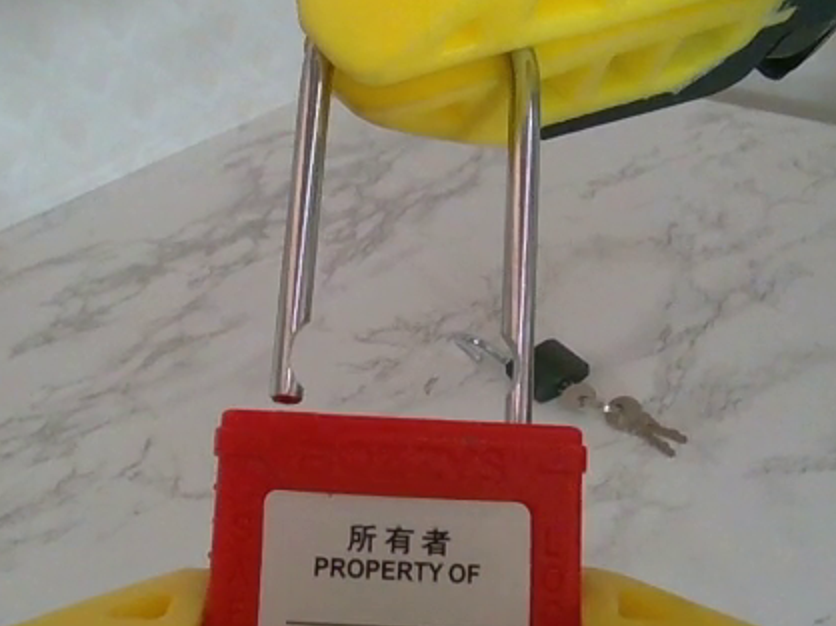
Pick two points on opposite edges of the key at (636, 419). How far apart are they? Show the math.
Real span ≈ 3.9 cm
Endpoints: (607, 404), (681, 443)
Span in the image = √((681 − 607)² + (443 − 404)²) = 84 px
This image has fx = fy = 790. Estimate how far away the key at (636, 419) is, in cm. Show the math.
Distance = focal length × real span / span in the image = 790 × 3.9 / 84 = 36.7 cm
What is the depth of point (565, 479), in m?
0.078
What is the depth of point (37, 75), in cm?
58.6
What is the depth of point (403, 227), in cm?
54.5
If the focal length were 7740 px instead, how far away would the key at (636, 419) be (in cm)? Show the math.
Distance = focal length × real span / span in the image = 7740 × 3.9 / 84 = 359.4 cm
